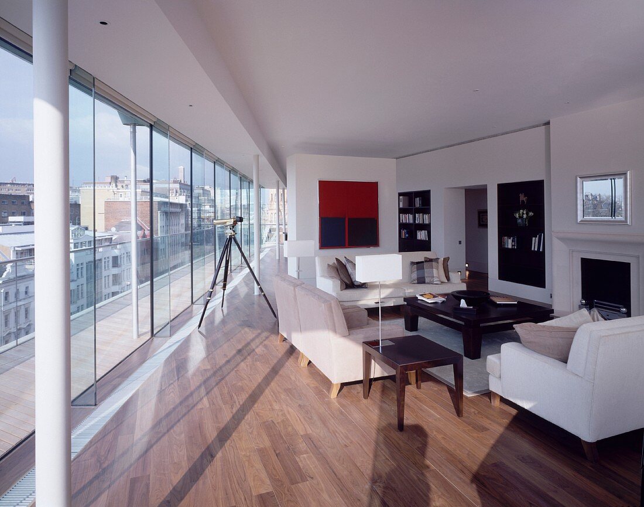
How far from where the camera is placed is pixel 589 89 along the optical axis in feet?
16.9

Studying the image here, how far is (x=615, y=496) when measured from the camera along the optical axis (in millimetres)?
2098

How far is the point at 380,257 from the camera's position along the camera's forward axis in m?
3.10

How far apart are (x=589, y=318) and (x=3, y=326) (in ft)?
12.4

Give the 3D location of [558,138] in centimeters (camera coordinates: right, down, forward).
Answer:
(375, -182, 650)

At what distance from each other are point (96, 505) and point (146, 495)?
23cm

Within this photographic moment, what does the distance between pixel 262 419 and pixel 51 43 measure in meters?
2.54

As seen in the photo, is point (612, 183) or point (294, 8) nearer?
point (294, 8)

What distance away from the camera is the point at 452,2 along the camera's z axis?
9.97ft

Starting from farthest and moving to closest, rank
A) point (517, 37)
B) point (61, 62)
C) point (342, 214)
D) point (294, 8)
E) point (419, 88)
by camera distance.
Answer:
1. point (342, 214)
2. point (419, 88)
3. point (517, 37)
4. point (294, 8)
5. point (61, 62)

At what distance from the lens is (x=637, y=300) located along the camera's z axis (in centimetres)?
563

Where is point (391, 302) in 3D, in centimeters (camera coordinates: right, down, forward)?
(103, 72, 607)

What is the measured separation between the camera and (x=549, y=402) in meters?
2.62

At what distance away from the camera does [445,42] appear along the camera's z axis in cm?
373

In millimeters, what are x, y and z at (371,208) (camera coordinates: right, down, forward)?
(1115, -1016, 9242)

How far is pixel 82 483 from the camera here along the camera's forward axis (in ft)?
7.38

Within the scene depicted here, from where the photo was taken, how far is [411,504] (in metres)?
2.06

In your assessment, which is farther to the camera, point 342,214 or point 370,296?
point 342,214

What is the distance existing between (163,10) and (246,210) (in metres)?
9.95

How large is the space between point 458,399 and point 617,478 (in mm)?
990

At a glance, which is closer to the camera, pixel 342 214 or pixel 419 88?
pixel 419 88

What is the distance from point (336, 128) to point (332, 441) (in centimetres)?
556

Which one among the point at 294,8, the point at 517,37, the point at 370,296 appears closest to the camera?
the point at 294,8
